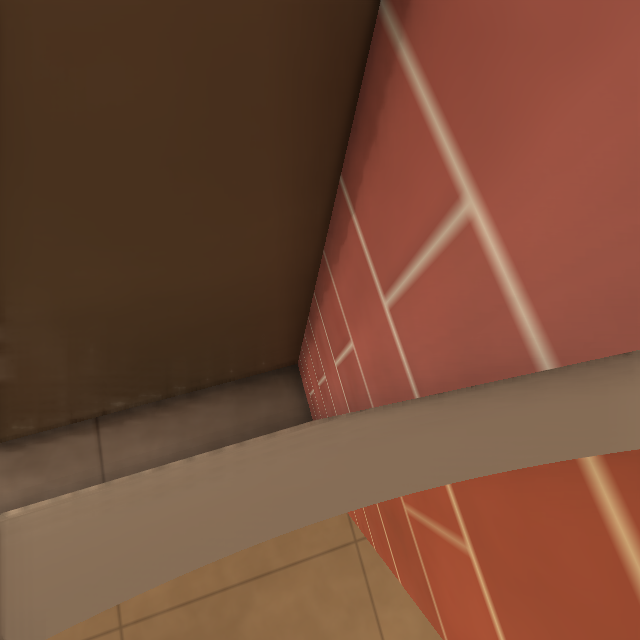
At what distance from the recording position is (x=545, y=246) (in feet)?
0.260

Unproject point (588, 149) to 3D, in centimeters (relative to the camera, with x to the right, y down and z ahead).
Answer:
(4.9, -3.1, 6.5)

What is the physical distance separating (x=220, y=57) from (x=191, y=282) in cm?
17.9

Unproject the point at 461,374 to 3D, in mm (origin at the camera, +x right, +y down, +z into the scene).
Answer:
(51, 20, 127)

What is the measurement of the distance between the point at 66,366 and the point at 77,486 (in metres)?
0.462

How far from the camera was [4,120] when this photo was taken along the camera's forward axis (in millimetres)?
123

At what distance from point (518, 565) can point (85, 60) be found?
21.9 cm

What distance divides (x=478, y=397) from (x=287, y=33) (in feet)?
0.435

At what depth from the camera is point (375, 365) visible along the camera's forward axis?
0.742 feet

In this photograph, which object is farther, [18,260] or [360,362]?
[360,362]

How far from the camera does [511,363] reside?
3.93 inches

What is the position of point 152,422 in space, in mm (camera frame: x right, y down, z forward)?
(-351, 215, 740)

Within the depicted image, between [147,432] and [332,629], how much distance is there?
1.713 ft

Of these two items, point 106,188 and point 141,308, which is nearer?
point 106,188

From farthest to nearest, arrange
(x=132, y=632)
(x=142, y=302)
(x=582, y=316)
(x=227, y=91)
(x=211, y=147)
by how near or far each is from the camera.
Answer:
1. (x=132, y=632)
2. (x=142, y=302)
3. (x=211, y=147)
4. (x=227, y=91)
5. (x=582, y=316)

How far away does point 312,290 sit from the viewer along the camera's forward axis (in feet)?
1.223

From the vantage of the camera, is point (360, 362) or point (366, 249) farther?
point (360, 362)

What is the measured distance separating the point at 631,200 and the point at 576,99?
0.022m

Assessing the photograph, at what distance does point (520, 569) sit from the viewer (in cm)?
12.0

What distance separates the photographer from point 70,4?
0.322ft

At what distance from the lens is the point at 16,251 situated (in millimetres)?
187

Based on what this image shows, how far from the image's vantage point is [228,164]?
0.171m

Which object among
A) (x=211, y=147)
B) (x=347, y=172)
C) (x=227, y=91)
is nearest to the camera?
(x=227, y=91)
